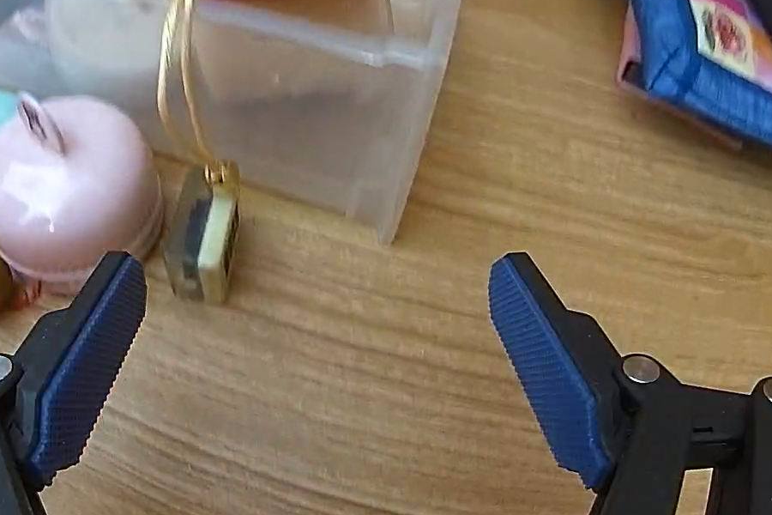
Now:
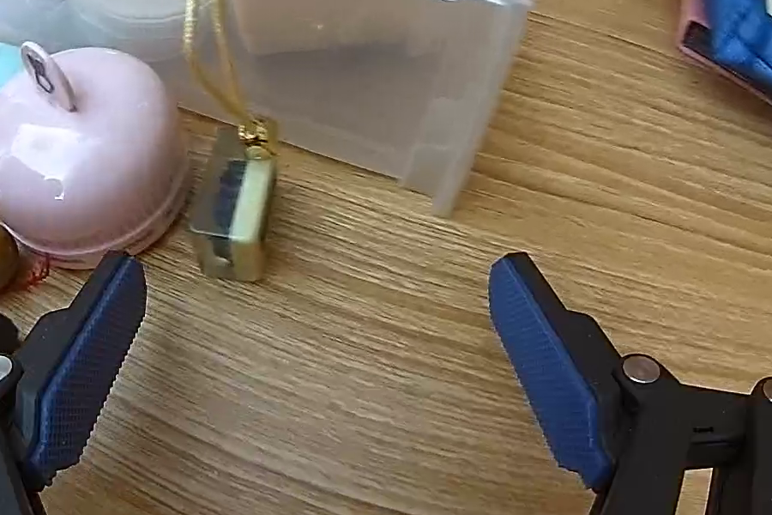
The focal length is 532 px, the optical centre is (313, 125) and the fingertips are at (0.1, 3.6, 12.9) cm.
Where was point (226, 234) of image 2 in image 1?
[195, 261]
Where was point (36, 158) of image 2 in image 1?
[28, 194]
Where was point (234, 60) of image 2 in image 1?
[200, 112]
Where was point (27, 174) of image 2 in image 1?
[20, 208]
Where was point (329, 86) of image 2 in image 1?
[283, 132]
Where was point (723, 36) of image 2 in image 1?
[654, 73]
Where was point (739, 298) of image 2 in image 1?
[673, 312]
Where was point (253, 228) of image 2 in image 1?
[218, 256]
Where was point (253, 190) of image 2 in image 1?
[218, 223]
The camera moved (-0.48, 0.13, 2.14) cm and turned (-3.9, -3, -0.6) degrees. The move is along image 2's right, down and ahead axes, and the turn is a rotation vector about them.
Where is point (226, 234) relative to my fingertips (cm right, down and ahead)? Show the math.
In image 1: (195, 261)
Lens distortion: too large to triangulate
Estimated depth ≈ 12.1 cm
Right of the camera = (x - centre x) × depth / focal length = (226 - 313) × 12.1 / 532 = -2.0 cm
Down from the camera = (y - centre y) × depth / focal length = (234 - 125) × 12.1 / 532 = 2.5 cm
Offset = (right, down, depth) - fingertips = (-2.0, 2.5, 12.1) - (0.1, 3.6, 12.9) = (-2.1, -1.1, -0.8) cm
Would closing now pinch that exact spot? maybe
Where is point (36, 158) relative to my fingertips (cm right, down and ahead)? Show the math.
In image 1: (28, 194)
Lens distortion: too large to triangulate
Estimated depth ≈ 11.3 cm
Right of the camera ≈ -6.5 cm
Down from the camera ≈ 0.8 cm
Offset = (right, down, depth) - fingertips = (-6.5, 0.8, 11.3) - (0.1, 3.6, 12.9) = (-6.6, -2.8, -1.6) cm
Would closing now pinch that exact spot? no
